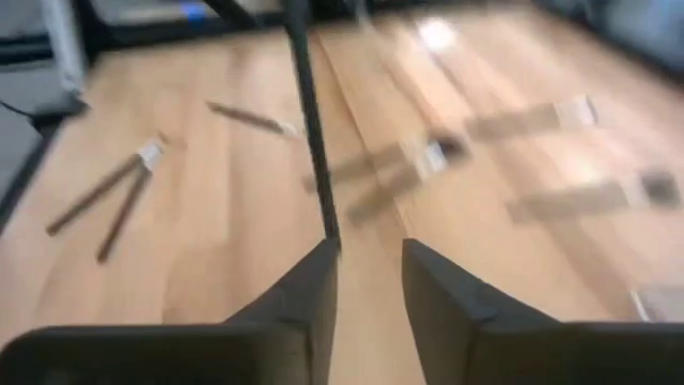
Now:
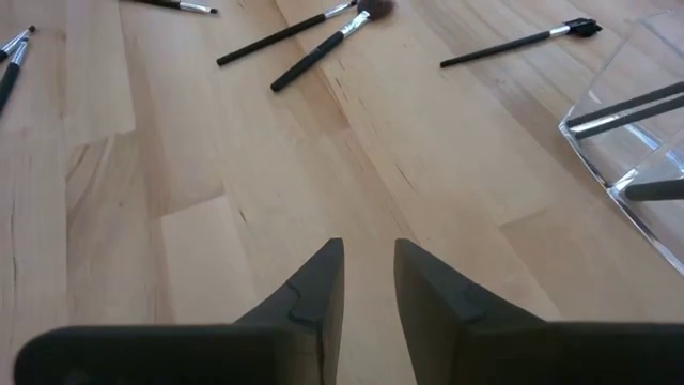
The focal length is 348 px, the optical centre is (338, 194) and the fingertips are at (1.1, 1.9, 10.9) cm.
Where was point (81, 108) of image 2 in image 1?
[189, 216]
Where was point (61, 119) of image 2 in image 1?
[174, 223]
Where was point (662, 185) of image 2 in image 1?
out of view
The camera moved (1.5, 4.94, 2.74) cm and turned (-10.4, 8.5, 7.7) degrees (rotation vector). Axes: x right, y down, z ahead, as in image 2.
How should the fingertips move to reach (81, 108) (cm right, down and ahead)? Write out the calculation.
Same point in image 1: (189, 216)
Lens distortion: small
Corrected for the turn = (189, 216) rotated by (10.4, -8.5, -7.7) degrees = (124, 177)
Disparity in y = 177 - 108 = 69 px
Pixels from centre = 177 - 194 = -17 px
Depth = (focal length × move down - pixels from centre × move ahead) / disparity = (348 × 4.94 - (-17) × 2.74) / 69 = (1719.12 - (-46.58)) / 69 = 1765.7 / 69 = 25.6 cm
Right of the camera ≈ -19.1 cm
Down from the camera ≈ -6.5 cm
Offset = (right, down, depth) - fingertips = (-19.1, -6.5, 25.6) - (1.1, 1.9, 10.9) = (-20.2, -8.4, 14.7) cm
Between the fingers? no
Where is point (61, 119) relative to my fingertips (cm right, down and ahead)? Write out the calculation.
Same point in image 1: (174, 223)
Lens distortion: small
Corrected for the turn = (174, 223) rotated by (10.4, -8.5, -7.7) degrees = (108, 187)
Disparity in y = 187 - 119 = 68 px
Pixels from centre = 187 - 194 = -7 px
Depth = (focal length × move down - pixels from centre × move ahead) / disparity = (348 × 4.94 - (-7) × 2.74) / 68 = (1719.12 - (-19.18)) / 68 = 1738.3 / 68 = 25.6 cm
Right of the camera ≈ -20.7 cm
Down from the camera ≈ -5.6 cm
Offset = (right, down, depth) - fingertips = (-20.7, -5.6, 25.6) - (1.1, 1.9, 10.9) = (-21.8, -7.5, 14.7) cm
Between the fingers? no
